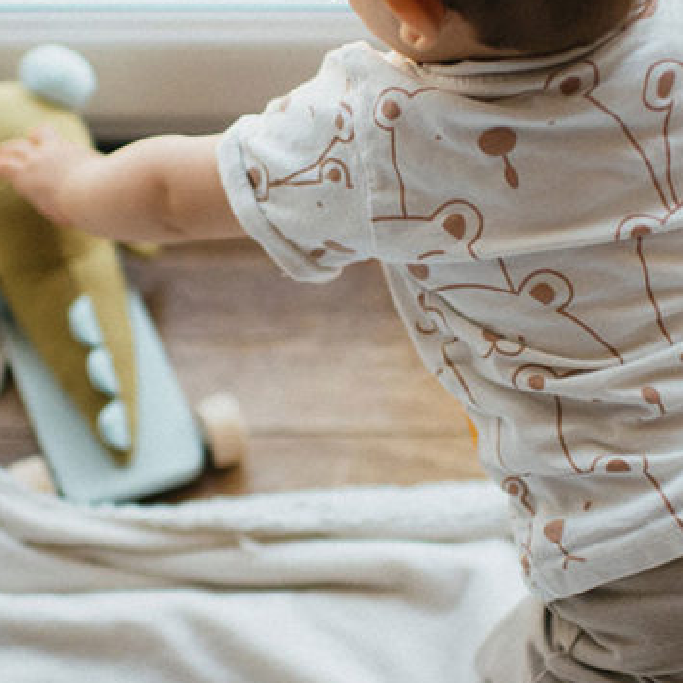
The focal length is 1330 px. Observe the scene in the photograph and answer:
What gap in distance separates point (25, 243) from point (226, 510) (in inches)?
10.5

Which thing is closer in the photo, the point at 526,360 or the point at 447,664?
the point at 526,360

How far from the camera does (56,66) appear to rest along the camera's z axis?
1.06 m

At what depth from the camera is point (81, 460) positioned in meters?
1.06

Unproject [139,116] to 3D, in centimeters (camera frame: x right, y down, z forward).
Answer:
(-18, -20, 118)

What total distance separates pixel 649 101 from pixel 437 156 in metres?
0.11

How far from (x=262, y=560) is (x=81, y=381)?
0.21 metres

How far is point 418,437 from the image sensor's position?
1105mm

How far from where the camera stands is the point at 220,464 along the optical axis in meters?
1.08

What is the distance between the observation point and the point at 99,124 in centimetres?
121

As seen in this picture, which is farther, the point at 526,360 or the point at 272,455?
the point at 272,455

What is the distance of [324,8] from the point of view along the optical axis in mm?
1123

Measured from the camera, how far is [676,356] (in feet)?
2.27

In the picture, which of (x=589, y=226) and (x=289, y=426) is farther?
(x=289, y=426)

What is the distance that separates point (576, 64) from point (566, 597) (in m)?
0.30

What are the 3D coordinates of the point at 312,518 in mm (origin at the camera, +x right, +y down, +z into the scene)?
(-22, 134, 1012)

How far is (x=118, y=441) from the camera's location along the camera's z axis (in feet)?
3.40

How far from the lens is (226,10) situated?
112cm

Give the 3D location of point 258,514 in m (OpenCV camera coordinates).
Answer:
(-0.06, 0.13, 1.01)

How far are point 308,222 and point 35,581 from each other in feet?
1.38

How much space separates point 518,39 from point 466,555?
0.48m
